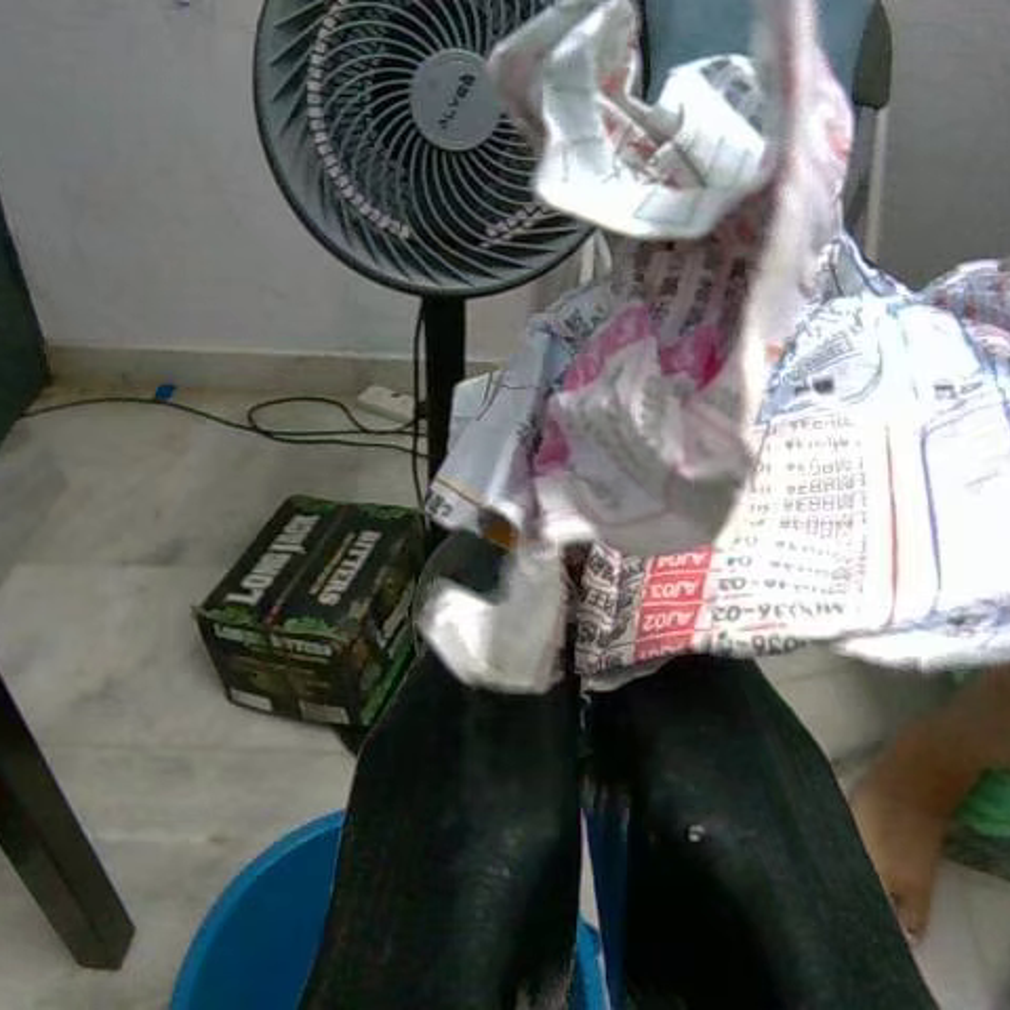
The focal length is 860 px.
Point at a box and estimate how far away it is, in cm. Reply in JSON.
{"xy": [304, 625], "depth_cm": 89.1}
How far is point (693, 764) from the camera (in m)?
0.062
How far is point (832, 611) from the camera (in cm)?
6.4
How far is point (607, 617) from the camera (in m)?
0.064
